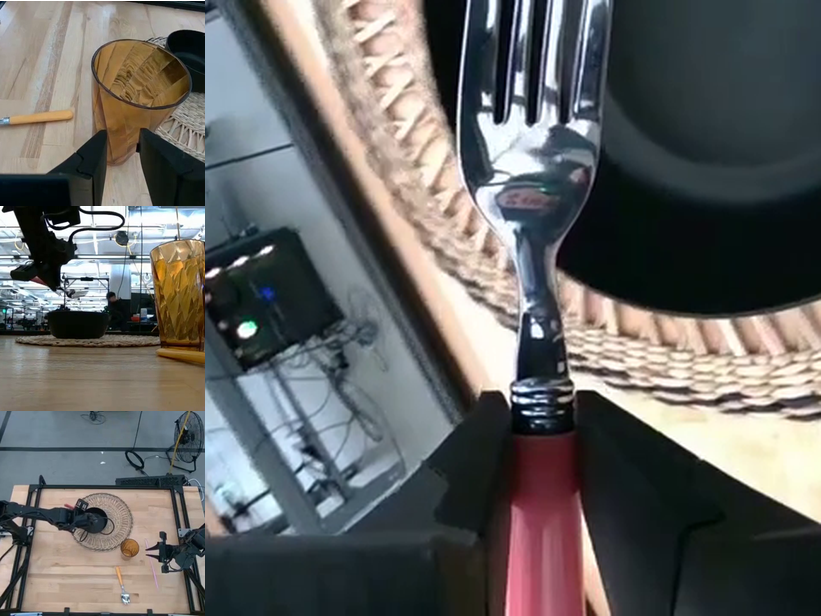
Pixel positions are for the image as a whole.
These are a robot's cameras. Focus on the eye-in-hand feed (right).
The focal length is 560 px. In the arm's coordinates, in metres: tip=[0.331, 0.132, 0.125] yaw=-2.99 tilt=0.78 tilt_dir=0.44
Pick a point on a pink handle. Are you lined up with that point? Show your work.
Pink handle: pixel (544, 522)
Where the gripper would land if lowered straight down: (715, 272)
Error right in the image ≈ 0.016 m, ignoring height (the point only appears left of the landing spot because of the viewpoint)
Error up in the image ≈ -0.004 m
Image right, in the arm's axes = (cos(yaw), sin(yaw)) = (cos(-2.99), sin(-2.99)) = (-0.989, -0.151)
Image up, in the arm's axes = (-sin(yaw), cos(yaw)) = (0.151, -0.989)
Move = error right · image right + error up · image up = 0.016 · (-0.989, -0.151) + (-0.004) · (0.151, -0.989) = (-0.016, 0.002) m
Goal = tip + move = (0.331, 0.132) + (-0.016, 0.002) = (0.315, 0.134) m
Length of the move = √((-0.016)² + 0.002²) = 0.016 m
Lined up (within 0.02 m)? 0.016 < 0.02, so yes
